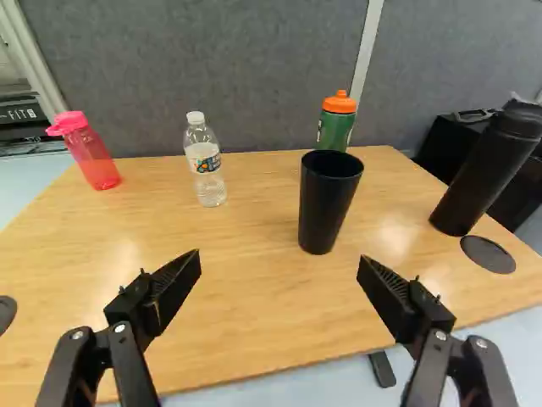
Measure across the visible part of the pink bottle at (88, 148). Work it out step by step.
True span ≈ 7.2 cm
Edges: (74, 160), (100, 139)
Span in pixels = √((100 - 74)² + (160 - 139)²) = 33 px
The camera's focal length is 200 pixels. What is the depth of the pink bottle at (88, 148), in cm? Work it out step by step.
Depth = focal length · true span / span in pixels = 200 · 7.2 / 33 = 43.6 cm
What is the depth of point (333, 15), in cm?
51.4
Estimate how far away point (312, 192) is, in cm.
27.9
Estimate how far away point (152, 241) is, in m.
0.38
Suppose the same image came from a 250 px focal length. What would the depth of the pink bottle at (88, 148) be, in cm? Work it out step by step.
Depth = focal length · true span / span in pixels = 250 · 7.2 / 33 = 54.5 cm
